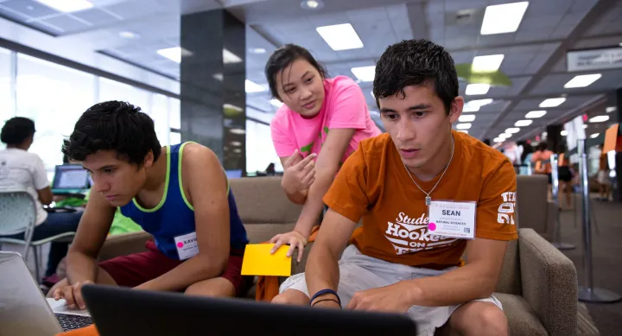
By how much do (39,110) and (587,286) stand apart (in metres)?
7.76

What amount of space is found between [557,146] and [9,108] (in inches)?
663

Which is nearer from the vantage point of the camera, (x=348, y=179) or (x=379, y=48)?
(x=348, y=179)

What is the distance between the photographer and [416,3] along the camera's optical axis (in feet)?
16.3

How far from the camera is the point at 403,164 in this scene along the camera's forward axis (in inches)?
44.6

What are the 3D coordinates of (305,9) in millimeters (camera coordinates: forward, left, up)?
(5137, 74, 2079)

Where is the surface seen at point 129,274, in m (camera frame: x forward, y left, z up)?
(1.41, 0.66, -0.38)

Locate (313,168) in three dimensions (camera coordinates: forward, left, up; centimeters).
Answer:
(126, -1, 0)

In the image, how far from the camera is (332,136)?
1505 millimetres

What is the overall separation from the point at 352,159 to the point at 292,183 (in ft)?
0.76

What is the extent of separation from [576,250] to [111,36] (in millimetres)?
6797

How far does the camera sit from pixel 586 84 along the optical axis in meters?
9.30

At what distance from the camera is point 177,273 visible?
120 cm

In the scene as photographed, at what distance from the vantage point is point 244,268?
3.81 feet

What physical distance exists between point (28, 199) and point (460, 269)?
259cm

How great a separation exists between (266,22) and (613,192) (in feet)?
31.2

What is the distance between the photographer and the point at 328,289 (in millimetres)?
923

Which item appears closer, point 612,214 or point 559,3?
point 559,3

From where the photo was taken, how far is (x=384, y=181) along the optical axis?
1.13 meters

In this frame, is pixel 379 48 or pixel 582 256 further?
pixel 379 48

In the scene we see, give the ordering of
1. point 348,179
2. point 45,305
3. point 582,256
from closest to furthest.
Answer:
point 45,305
point 348,179
point 582,256

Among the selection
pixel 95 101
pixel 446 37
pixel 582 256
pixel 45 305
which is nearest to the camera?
pixel 45 305

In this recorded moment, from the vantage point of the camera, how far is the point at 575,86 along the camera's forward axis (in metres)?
9.48
